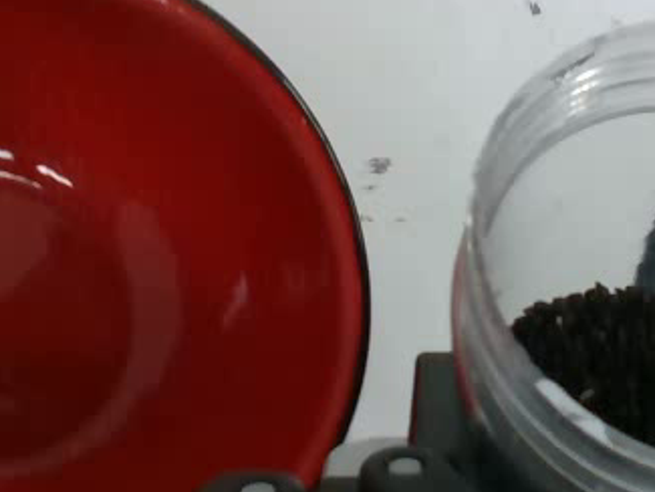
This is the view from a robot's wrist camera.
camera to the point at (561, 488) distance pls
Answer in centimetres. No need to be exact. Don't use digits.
Fifteen centimetres.
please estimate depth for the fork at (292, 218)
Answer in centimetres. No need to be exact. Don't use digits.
Not in the image.
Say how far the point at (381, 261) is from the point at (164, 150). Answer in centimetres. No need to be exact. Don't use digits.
Nine centimetres.
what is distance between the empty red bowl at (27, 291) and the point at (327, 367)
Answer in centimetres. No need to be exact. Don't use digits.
Eight centimetres.
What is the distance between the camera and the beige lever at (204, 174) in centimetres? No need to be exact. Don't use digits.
Not in view.
